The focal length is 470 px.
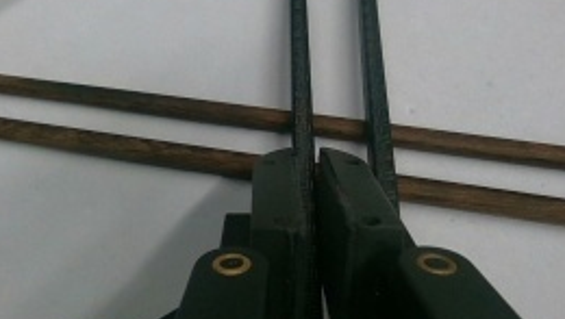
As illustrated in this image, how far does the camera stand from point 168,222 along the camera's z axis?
11.2 cm

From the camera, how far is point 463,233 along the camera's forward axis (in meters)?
0.120

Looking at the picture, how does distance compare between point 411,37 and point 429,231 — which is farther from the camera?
point 411,37

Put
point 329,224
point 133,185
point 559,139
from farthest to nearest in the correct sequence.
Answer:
point 559,139 > point 133,185 > point 329,224

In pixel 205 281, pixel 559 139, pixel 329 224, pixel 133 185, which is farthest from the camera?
pixel 559 139

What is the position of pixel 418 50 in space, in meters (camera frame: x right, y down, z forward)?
(0.041, -0.033, 0.143)

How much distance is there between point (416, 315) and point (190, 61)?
0.094m

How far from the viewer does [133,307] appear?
4.05 inches

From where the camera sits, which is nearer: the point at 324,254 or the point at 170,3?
the point at 324,254

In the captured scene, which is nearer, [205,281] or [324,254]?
[205,281]

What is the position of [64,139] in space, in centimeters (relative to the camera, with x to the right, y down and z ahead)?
(-5.4, -0.5, 11.4)

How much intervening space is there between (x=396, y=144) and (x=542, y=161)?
0.041 m

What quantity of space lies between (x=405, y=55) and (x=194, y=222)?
7.9 centimetres

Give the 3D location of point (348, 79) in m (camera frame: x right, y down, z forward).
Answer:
(0.019, -0.023, 0.136)

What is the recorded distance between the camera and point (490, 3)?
15.5 cm

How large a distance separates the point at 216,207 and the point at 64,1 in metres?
0.077

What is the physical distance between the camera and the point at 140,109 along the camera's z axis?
12.2 centimetres

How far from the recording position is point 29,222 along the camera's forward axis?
0.352 ft

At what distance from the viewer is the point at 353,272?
0.254 ft

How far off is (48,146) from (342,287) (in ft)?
0.264

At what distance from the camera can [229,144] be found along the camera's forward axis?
122 millimetres

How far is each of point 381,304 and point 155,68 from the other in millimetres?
88

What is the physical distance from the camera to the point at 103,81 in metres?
0.125
